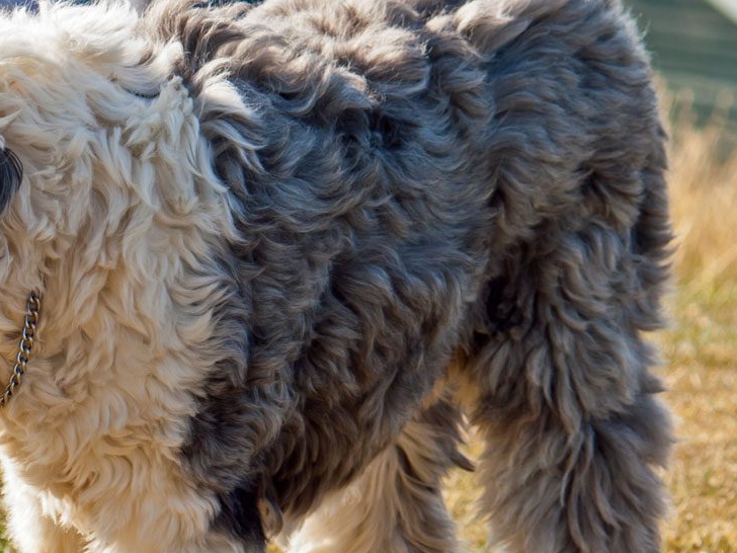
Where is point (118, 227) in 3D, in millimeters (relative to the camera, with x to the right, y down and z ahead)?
(-533, -105, 4444)

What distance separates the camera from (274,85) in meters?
4.77

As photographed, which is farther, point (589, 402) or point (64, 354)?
point (589, 402)

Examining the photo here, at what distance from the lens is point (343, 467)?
193 inches

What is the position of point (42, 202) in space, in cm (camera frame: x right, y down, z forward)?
(-69, -16, 441)

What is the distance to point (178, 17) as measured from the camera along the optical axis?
487 cm

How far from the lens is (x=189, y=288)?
175 inches

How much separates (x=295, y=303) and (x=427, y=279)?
39 cm

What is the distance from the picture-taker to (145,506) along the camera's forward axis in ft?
14.9

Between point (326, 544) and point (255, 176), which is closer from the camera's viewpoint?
point (255, 176)

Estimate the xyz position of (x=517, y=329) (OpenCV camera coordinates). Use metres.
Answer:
(0.38, 0.13, 5.31)

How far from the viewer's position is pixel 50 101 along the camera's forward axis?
14.6 ft

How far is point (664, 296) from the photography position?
5.64 m

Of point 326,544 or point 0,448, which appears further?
point 326,544

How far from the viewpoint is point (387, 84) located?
492 cm

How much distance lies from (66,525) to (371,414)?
0.75 m

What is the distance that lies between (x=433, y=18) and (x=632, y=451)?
124 cm

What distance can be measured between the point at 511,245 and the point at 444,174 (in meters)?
0.36

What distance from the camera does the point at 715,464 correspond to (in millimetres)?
7862

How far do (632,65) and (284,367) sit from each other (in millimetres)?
1419

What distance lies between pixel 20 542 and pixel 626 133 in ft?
6.05
